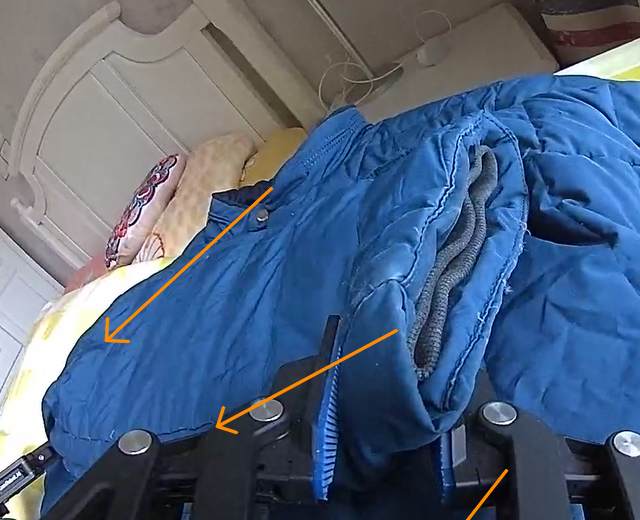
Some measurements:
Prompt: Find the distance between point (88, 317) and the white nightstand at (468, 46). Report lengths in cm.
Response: 81.1 cm.

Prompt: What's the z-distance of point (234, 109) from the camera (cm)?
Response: 109.5 cm.

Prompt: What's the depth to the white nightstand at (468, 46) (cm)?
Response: 72.1 cm.

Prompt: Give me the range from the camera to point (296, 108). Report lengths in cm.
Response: 104.7 cm.

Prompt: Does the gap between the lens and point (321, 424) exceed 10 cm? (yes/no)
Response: No.

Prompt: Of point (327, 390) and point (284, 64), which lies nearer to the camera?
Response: Point (327, 390).

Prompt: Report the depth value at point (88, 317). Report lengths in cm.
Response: 54.9 cm.

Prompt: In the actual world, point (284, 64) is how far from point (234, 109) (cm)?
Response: 19.8 cm.

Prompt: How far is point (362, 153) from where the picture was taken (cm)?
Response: 30.0 cm.

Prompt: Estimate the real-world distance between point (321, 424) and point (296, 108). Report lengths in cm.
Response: 105.4 cm.

